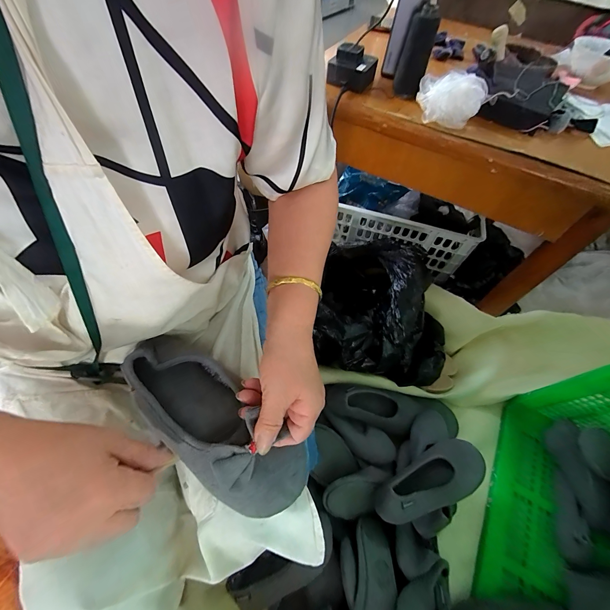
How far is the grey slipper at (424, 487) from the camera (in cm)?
55.5
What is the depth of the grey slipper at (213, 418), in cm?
29.2
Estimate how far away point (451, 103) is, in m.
0.430
